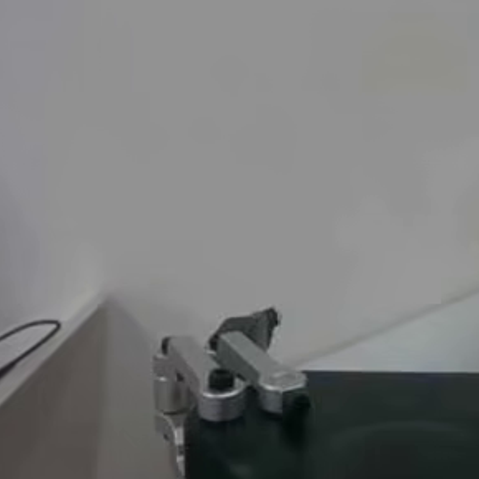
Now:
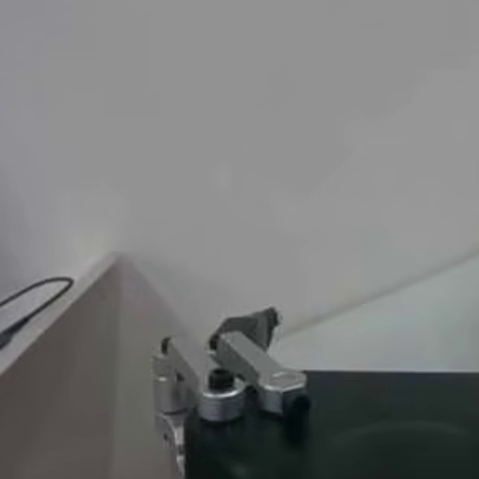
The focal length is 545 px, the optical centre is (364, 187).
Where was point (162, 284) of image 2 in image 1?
[150, 326]
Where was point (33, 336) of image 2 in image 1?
[19, 381]
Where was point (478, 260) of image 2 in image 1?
[463, 304]
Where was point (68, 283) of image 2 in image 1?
[55, 326]
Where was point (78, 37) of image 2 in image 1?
[75, 83]
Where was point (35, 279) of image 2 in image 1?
[21, 322]
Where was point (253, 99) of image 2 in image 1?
[244, 145]
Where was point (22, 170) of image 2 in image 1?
[13, 211]
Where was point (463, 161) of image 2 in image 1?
[448, 207]
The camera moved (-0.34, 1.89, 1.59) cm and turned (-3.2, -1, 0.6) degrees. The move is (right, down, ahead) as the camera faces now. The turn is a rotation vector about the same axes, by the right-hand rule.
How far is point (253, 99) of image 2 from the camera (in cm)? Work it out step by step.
Same point in image 1: (244, 145)
Lens distortion: small
Without the rotation = (244, 145) rotated by (3.2, 1, -0.6) degrees = (253, 116)
Shift in y = 116 − 99 = 17 px
Pixels from centre = 116 − 187 = -71 px
Depth = (focal length × move down − pixels from centre × move ahead) ÷ shift = (545 × 1.89 − (-71) × 1.59) ÷ 17 = (1030.05 − (-112.89)) ÷ 17 = 1142.94 ÷ 17 = 67.2 cm
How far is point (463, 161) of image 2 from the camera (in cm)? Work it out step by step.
Same point in image 1: (448, 207)
Lens distortion: small
Without the rotation = (448, 207) rotated by (3.2, 1, -0.6) degrees = (458, 176)
Shift in y = 176 − 161 = 15 px
Pixels from centre = 176 − 187 = -11 px
Depth = (focal length × move down − pixels from centre × move ahead) ÷ shift = (545 × 1.89 − (-11) × 1.59) ÷ 15 = (1030.05 − (-17.49)) ÷ 15 = 1047.54 ÷ 15 = 69.8 cm
